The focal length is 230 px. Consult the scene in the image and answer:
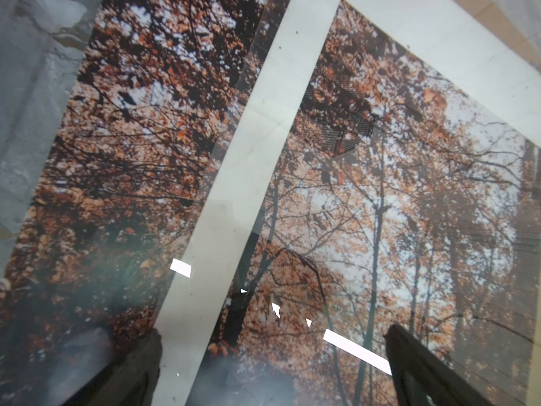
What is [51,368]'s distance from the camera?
90 millimetres

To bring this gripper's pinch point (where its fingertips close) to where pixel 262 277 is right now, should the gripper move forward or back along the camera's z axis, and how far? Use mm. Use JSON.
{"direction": "forward", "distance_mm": 19}

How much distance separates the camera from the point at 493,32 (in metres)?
0.165

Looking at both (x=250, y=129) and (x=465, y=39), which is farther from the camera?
(x=465, y=39)

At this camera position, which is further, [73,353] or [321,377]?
[321,377]

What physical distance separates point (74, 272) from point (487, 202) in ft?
0.776

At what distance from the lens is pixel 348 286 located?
4.85 inches

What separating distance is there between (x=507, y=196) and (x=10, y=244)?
279 millimetres

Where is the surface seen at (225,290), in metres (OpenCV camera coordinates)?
(-0.022, 0.039, 0.108)

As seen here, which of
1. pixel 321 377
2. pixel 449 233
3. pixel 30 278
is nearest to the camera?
pixel 30 278

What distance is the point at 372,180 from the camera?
131mm

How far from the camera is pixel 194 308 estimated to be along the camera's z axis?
0.343 ft

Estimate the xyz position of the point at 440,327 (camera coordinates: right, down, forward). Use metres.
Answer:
(0.104, 0.071, 0.136)

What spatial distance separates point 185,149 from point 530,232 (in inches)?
9.34

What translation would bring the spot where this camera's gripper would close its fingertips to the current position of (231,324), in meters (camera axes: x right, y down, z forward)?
(-0.019, 0.001, 0.015)

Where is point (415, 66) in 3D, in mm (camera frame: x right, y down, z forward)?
(91, -80, 144)

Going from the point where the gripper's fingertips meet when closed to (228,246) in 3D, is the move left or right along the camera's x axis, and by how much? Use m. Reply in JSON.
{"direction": "left", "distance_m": 0.021}

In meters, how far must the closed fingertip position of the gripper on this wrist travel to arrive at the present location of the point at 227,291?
0.029

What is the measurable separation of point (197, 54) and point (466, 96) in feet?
0.565

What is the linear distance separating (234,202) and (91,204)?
5.9 cm

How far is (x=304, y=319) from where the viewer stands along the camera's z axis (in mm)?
116

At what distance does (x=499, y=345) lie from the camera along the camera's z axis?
5.81 inches

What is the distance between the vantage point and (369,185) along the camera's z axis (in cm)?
13.0

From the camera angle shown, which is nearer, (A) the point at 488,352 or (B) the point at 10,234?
(B) the point at 10,234

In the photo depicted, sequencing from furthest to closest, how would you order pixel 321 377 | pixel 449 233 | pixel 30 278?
pixel 449 233 → pixel 321 377 → pixel 30 278

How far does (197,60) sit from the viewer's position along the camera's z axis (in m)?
0.111

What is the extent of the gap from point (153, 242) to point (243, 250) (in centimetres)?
4.1
